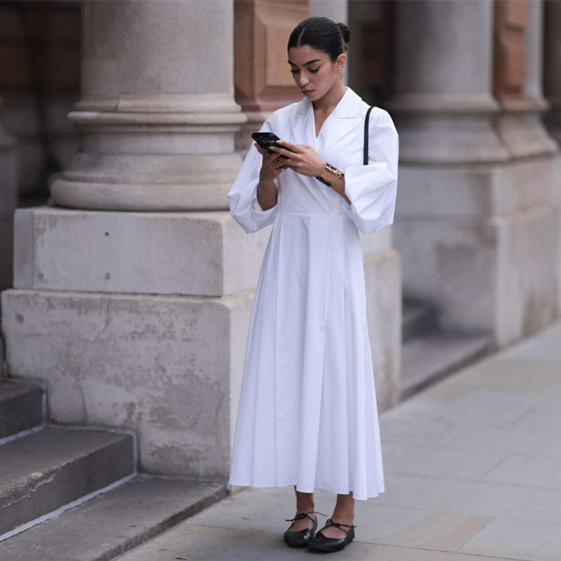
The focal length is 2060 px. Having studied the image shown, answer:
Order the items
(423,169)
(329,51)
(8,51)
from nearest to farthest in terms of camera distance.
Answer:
(329,51) < (423,169) < (8,51)

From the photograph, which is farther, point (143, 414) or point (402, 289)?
point (402, 289)

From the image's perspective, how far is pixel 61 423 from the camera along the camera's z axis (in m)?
9.41

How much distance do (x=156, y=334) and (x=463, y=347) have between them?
5539mm

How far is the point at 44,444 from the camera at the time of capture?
883 centimetres

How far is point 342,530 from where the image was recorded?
7777 mm

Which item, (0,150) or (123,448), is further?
(0,150)

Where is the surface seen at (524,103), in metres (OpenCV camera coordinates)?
(1.93, -1.40, 16.26)

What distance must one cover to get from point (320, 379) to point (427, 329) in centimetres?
756

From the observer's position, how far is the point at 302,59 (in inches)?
284

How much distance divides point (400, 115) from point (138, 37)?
6113mm

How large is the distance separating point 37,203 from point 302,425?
1024 cm

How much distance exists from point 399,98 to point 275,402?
26.3ft

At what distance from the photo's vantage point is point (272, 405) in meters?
7.51

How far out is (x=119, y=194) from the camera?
926cm

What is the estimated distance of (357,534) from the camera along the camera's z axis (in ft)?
26.7

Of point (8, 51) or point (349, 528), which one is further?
point (8, 51)

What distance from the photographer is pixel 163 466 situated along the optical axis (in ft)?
30.1

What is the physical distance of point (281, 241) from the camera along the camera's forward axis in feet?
24.7

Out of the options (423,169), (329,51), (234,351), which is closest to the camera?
(329,51)

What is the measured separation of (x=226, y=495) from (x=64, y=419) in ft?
2.92

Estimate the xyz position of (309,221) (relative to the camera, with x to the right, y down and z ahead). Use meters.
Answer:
(0.10, -0.21, 7.49)

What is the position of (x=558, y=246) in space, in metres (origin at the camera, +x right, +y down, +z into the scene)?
(2.33, -0.28, 17.27)
